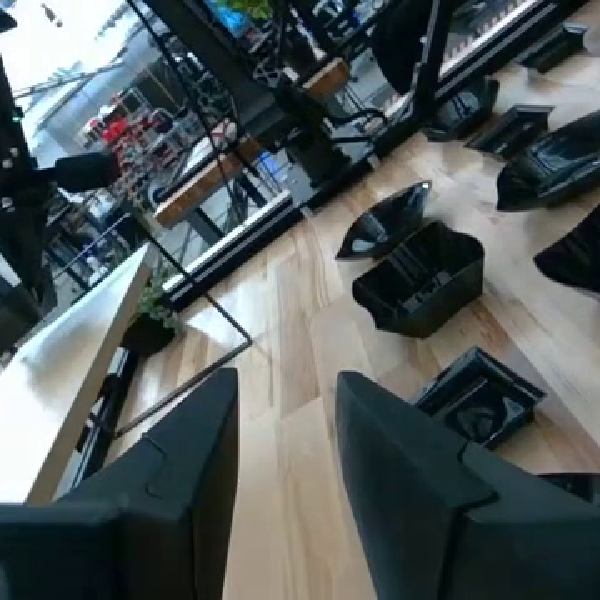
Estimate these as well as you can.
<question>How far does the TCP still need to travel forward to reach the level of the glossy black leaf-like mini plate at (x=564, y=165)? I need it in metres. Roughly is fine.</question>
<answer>About 0.33m</answer>
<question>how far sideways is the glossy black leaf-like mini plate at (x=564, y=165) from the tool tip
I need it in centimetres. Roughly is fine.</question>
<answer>23cm to the right</answer>
